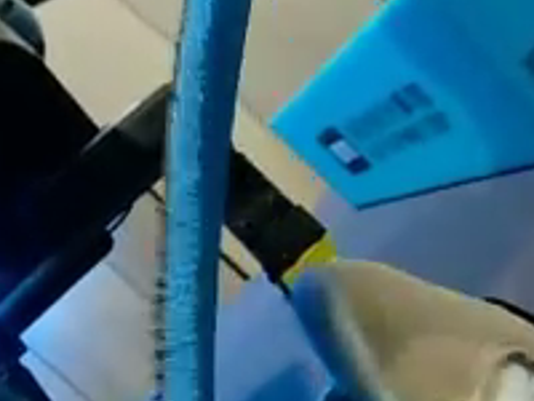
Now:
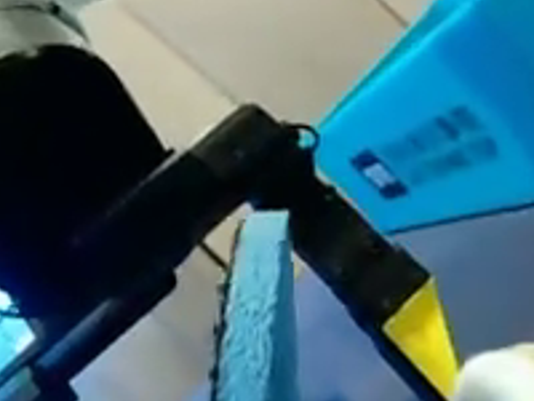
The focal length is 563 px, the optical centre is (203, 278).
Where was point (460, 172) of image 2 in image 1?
[416, 146]
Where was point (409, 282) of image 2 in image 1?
[305, 235]
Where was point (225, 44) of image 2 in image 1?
hidden
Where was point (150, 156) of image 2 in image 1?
[83, 132]
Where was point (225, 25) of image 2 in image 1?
hidden
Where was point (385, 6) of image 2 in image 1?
out of view
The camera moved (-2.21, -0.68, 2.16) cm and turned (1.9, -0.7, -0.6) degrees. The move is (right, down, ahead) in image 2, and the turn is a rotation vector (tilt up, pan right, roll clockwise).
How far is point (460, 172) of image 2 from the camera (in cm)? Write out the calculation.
Same point in image 1: (416, 146)
Lens distortion: too large to triangulate
Depth by eye: about 39.9 cm
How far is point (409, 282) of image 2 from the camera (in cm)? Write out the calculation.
Same point in image 1: (305, 235)
Lens distortion: too large to triangulate
Depth by eye: about 14.4 cm
